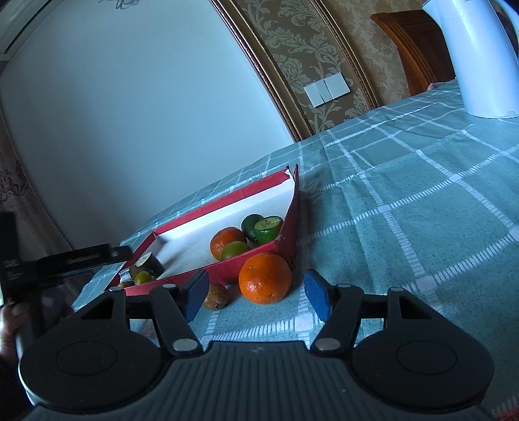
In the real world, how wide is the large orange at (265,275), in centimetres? 4.3 centimetres.
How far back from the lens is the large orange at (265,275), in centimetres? 18.5 centimetres.
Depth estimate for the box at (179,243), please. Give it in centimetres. 43.9 centimetres.
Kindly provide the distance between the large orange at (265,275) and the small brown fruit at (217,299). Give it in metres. 0.062 metres.
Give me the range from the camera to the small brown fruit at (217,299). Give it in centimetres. 21.6 centimetres.
